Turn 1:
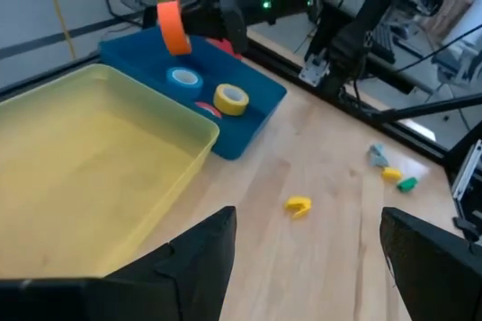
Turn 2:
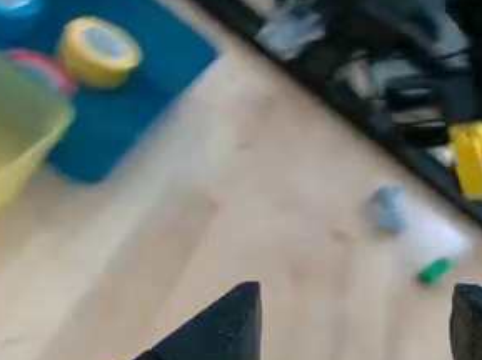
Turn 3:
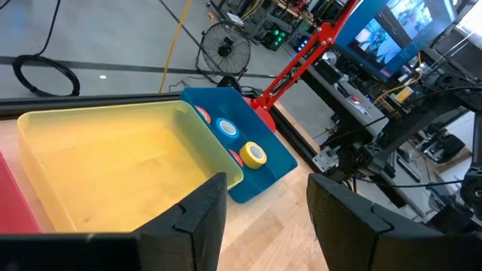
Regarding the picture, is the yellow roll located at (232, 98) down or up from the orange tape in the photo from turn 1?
down
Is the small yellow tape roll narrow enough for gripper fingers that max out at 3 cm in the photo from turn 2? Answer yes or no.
no
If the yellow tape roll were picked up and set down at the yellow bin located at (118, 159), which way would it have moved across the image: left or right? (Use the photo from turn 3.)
left
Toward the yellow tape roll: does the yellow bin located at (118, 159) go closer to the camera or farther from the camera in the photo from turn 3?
farther
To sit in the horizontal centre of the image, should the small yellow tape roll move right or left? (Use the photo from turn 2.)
right
